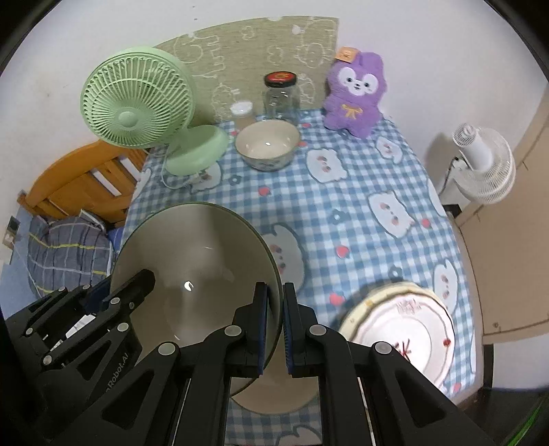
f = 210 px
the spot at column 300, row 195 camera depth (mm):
387
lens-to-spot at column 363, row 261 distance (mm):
320
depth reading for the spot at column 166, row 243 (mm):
141
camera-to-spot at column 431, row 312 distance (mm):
226
